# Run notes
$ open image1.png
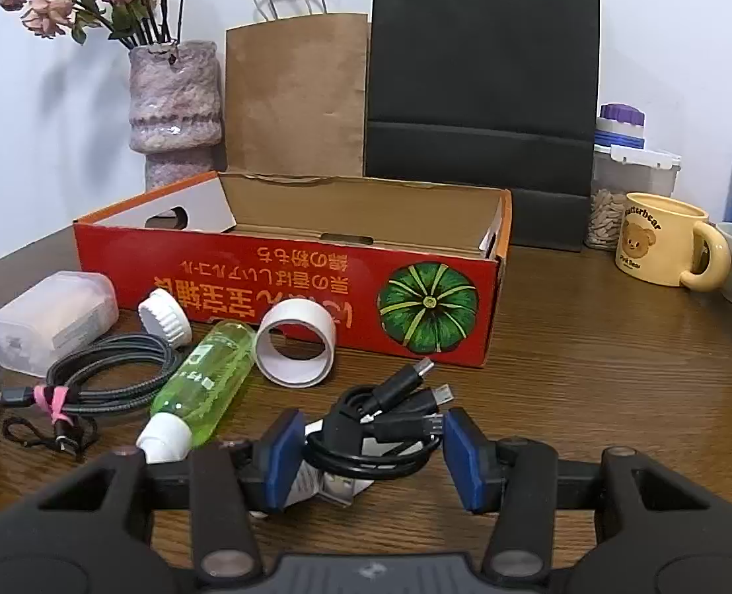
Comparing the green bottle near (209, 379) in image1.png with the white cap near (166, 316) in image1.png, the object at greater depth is the white cap.
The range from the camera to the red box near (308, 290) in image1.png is 11.8 inches.
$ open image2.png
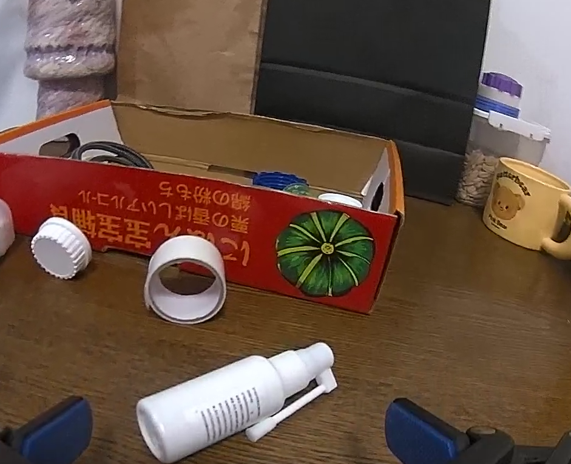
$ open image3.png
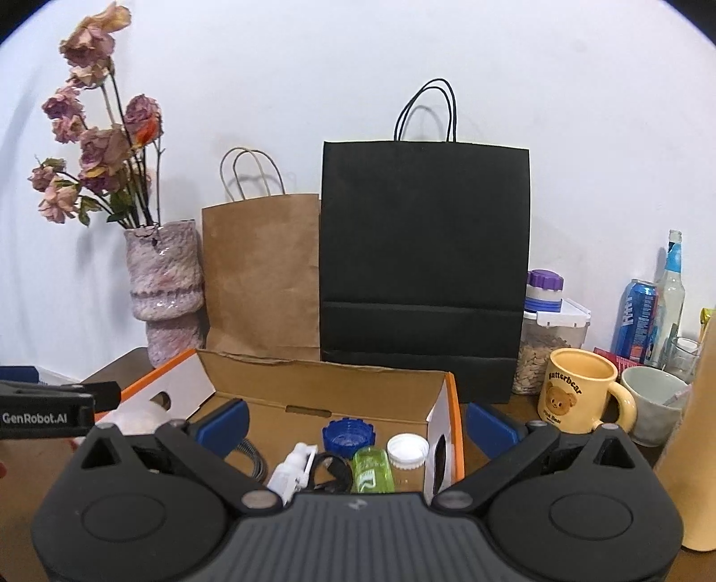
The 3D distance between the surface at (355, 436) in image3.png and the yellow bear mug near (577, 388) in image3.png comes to 9.9 inches.
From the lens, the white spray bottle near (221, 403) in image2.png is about 6.5 inches away.
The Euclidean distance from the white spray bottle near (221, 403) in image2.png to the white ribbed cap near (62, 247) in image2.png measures 6.0 inches.
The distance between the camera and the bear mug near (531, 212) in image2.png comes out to 17.0 inches.
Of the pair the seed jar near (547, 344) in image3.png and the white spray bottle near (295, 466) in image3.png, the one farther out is the seed jar.
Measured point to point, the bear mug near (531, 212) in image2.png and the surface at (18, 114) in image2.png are 31.2 inches apart.
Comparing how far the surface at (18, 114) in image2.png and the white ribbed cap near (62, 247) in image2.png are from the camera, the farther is the surface at (18, 114) in image2.png.
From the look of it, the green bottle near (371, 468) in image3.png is 10.2 inches from the camera.
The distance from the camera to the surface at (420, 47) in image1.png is 19.0 inches.
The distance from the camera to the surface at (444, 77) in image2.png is 18.6 inches.
